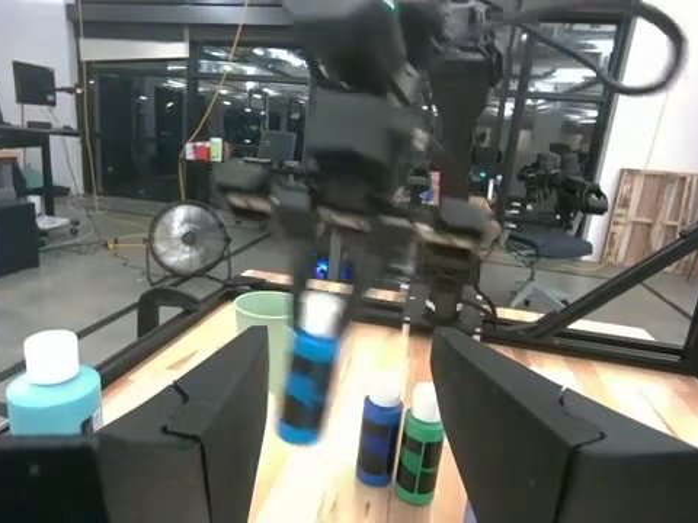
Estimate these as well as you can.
Seen from the camera, of the spot at pixel (224,372) and the spot at pixel (6,47) the further one is the spot at pixel (6,47).
In the depth comparison of the spot at pixel (697,430) and the spot at pixel (204,167), the closer one is the spot at pixel (697,430).
The estimated distance from the spot at pixel (224,372) to the spot at pixel (204,167) is 479 centimeters.
